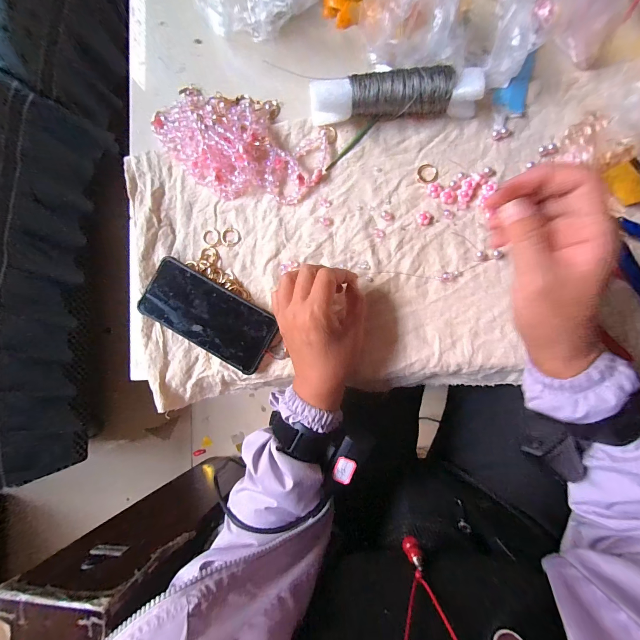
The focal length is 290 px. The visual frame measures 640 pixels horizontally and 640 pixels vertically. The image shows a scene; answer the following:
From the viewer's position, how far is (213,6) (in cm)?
32.6

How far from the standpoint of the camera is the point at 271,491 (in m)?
0.281

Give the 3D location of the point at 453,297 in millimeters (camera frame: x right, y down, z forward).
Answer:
(147, -25, 322)

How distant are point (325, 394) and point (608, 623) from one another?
0.231 m

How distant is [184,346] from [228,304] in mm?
77

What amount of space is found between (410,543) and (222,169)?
0.436 metres

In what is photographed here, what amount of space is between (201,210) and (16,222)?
58.7 cm

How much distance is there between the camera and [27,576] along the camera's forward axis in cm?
43.1

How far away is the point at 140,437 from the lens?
3.024 feet

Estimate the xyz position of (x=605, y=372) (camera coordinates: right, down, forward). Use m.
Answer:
(0.208, 0.038, 0.209)

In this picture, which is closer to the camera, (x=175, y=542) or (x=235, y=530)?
(x=235, y=530)

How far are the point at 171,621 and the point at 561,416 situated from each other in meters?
0.308

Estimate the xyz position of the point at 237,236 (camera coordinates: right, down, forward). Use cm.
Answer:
(-10.1, -10.4, 36.4)

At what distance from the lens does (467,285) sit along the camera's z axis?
1.048 ft

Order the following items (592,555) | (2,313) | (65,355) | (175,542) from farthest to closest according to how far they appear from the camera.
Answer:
(65,355)
(2,313)
(175,542)
(592,555)

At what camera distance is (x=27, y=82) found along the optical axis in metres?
0.675

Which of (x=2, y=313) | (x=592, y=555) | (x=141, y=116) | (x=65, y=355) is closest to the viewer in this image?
(x=592, y=555)

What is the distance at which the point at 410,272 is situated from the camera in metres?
0.327

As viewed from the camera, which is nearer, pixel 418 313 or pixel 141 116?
pixel 418 313

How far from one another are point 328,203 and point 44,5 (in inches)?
37.07

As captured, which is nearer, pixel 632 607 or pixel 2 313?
pixel 632 607

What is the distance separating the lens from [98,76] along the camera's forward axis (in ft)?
2.676

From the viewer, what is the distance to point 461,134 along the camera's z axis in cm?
33.0
